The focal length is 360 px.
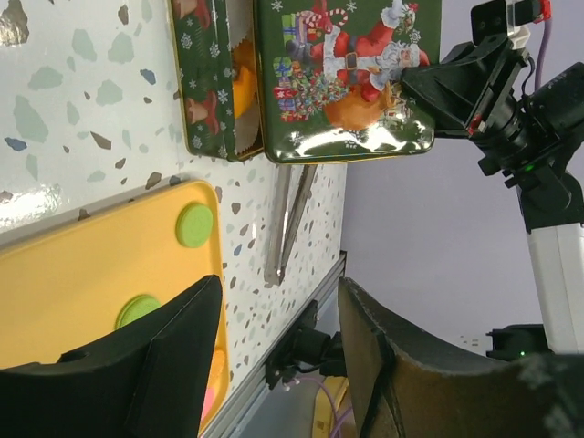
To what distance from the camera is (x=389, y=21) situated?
1.020 feet

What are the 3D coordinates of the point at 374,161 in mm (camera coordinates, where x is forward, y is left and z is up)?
(794, -171, 134)

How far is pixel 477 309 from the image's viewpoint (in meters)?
0.816

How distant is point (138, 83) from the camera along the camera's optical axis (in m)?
0.266

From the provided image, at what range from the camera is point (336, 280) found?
880 millimetres

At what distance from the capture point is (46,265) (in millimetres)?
229

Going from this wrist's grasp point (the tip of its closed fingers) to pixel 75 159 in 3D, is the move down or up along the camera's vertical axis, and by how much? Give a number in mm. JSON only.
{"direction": "up", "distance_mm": 66}

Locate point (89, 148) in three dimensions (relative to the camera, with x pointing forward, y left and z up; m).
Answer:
(0.242, 0.143, 0.051)

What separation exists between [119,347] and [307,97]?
28.0cm

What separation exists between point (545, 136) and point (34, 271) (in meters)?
0.474

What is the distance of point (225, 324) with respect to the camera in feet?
1.404

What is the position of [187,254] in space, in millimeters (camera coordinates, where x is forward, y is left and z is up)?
(354, 110, -32)

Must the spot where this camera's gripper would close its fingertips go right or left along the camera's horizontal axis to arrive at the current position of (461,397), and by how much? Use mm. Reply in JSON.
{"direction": "right", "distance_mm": 30}

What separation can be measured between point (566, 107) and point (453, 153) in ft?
1.208

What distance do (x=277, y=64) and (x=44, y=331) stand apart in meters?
0.268

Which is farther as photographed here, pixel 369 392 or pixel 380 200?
pixel 380 200

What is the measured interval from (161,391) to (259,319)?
478 millimetres

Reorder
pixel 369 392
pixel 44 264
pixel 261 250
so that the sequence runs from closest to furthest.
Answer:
pixel 369 392 → pixel 44 264 → pixel 261 250

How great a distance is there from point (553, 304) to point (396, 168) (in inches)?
16.63

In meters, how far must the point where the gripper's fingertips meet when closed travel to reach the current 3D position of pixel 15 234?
0.174

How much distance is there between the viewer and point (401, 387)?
62 mm

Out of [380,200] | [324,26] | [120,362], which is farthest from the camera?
[380,200]

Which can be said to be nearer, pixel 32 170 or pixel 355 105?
pixel 32 170

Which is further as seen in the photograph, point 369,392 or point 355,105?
point 355,105

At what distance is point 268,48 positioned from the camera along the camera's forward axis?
29.9cm

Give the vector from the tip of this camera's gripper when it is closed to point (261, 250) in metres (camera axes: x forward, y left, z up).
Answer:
(0.355, 0.043, -0.016)

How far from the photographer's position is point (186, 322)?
0.097 metres
